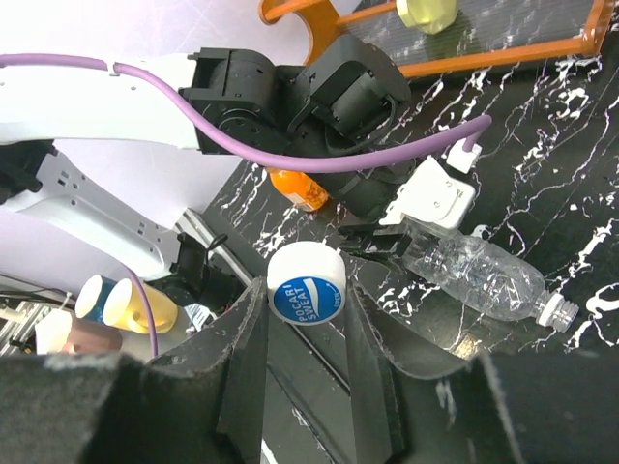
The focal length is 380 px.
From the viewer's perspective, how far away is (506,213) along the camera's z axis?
415 mm

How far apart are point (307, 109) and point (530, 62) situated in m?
0.36

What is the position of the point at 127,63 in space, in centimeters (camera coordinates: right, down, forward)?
(-13.9, -12.9, 28.1)

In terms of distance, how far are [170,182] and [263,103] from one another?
0.60m

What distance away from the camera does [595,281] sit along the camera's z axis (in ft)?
1.11

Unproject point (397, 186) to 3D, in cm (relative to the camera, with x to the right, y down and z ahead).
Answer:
(7.8, -4.6, 34.8)

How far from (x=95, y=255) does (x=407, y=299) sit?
66.9 cm

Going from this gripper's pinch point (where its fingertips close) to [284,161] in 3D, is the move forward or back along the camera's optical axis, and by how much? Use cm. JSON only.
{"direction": "forward", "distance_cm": 5.0}

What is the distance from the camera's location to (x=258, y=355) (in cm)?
7.6

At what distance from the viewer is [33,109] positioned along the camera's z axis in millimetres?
288

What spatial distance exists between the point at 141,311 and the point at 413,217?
20.27 inches

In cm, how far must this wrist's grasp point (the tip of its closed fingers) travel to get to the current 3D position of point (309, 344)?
36.8

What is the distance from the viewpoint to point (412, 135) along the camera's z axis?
21.60 inches

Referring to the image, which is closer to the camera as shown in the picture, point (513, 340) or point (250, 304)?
point (250, 304)

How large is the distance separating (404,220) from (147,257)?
13.11 inches

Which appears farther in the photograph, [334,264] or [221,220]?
[221,220]

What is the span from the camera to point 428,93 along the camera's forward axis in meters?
0.57

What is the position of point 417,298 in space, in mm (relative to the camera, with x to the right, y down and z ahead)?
(120, 71, 435)

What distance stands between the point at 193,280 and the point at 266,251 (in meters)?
0.14

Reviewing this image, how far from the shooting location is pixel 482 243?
352 mm

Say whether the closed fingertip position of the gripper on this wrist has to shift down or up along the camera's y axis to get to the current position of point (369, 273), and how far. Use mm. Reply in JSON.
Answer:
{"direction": "down", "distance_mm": 28}

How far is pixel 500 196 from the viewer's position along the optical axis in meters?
0.43

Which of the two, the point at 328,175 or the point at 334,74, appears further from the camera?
the point at 328,175

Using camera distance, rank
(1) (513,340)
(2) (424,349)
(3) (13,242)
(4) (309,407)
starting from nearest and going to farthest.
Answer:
(2) (424,349) < (1) (513,340) < (4) (309,407) < (3) (13,242)

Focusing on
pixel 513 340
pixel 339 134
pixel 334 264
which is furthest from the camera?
pixel 513 340

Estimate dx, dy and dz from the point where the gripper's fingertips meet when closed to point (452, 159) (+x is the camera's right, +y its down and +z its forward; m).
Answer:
(0.107, -0.078, 0.138)

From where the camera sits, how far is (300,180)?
55.4 centimetres
